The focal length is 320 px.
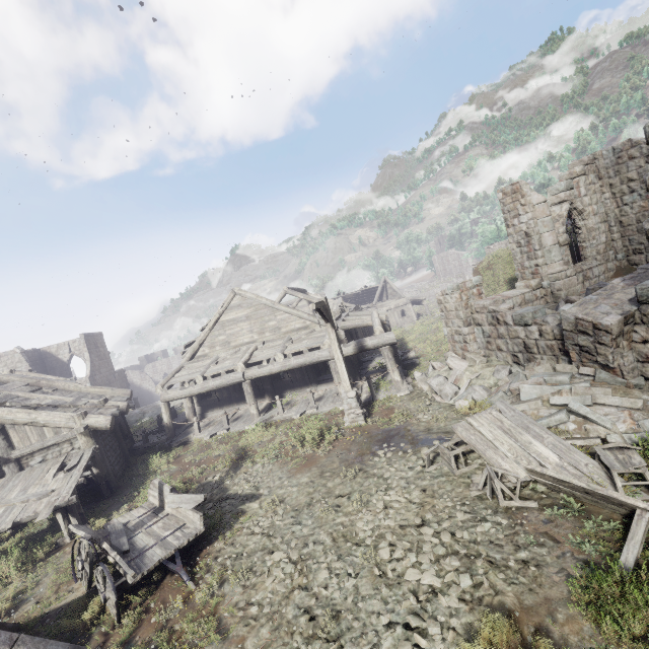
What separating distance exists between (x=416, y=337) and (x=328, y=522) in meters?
16.8

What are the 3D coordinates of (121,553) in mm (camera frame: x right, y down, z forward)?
(-4381, 4927, 6992)

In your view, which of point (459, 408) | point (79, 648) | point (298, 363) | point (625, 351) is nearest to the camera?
point (79, 648)

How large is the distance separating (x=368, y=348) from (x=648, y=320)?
8.62m

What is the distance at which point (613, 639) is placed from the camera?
377 cm

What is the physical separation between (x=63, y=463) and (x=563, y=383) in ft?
53.6

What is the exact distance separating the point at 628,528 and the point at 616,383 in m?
4.32

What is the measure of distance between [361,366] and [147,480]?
37.4ft

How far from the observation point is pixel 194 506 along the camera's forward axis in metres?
7.58

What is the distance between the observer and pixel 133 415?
2298cm

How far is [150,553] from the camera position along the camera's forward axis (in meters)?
6.90

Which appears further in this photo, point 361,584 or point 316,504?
point 316,504

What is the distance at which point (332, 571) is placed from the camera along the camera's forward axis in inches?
231

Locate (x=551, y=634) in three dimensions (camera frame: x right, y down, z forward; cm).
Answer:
(280, 382, 400)

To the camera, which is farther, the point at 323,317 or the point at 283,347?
the point at 283,347

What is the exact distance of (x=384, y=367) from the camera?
17.0 metres

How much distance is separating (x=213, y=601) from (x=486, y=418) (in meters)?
6.80

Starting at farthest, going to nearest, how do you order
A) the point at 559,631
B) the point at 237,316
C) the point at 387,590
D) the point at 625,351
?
1. the point at 237,316
2. the point at 625,351
3. the point at 387,590
4. the point at 559,631

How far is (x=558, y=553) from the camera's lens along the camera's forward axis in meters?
4.99

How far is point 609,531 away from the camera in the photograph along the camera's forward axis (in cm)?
499

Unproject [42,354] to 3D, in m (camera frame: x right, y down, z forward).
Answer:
(-28.34, 3.00, 32.56)

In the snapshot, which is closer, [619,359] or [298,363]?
[619,359]

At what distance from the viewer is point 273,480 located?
970 centimetres
